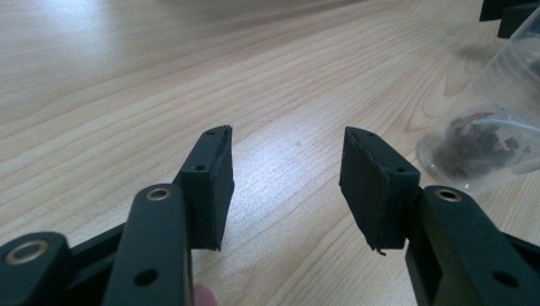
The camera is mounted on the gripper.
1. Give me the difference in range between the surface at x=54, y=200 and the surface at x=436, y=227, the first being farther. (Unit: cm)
5.2
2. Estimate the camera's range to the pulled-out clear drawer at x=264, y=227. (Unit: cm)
not visible
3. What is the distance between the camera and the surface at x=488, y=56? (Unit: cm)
28.8
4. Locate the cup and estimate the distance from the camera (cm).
x=487, y=137, 13.9 centimetres
